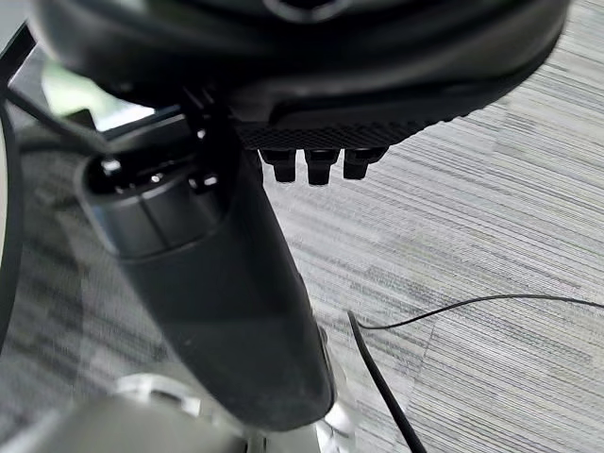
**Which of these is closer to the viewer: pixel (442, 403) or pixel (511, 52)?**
pixel (511, 52)

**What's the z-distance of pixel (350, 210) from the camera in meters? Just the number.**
0.665

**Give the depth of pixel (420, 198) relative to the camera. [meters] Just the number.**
0.658

